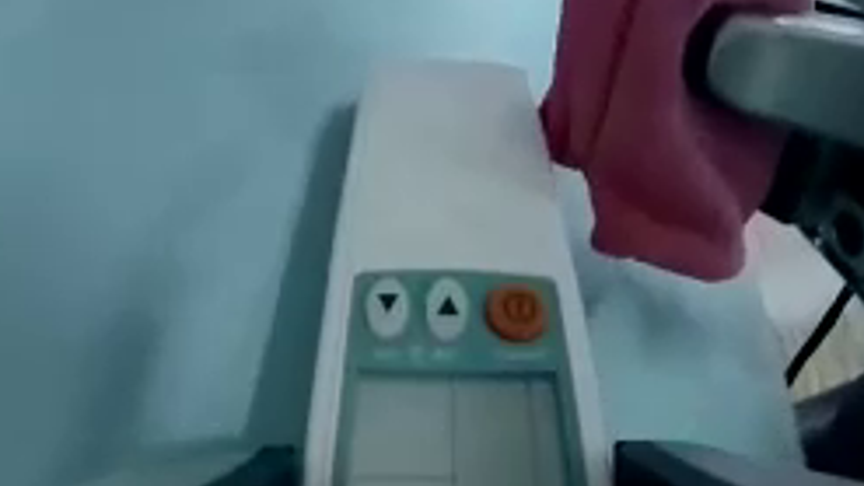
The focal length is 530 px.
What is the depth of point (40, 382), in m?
0.09
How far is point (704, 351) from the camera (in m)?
0.20
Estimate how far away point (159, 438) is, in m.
0.09
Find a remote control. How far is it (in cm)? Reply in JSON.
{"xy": [449, 365], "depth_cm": 9.5}
